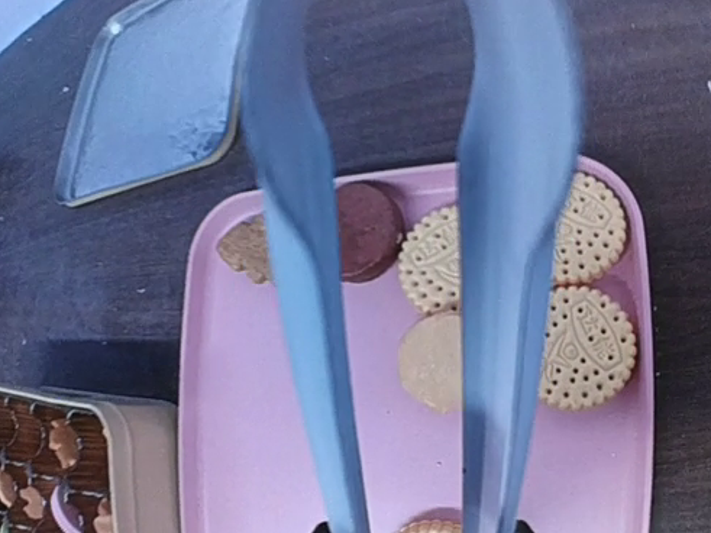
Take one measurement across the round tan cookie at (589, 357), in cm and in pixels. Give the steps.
True span ≈ 4.4 cm
Edges: (584, 408), (597, 291)
Apparent span = sqrt((597 - 584)^2 + (408 - 291)^2) = 118 px
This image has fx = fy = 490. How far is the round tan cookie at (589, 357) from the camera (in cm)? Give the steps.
Depth = focal length * true span / apparent span = 490 * 4.4 / 118 = 18.3 cm
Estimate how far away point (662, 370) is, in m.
0.18
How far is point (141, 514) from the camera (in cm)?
19.3
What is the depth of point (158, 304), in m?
0.26
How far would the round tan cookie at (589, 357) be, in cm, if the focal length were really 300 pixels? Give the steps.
Depth = focal length * true span / apparent span = 300 * 4.4 / 118 = 11.2 cm
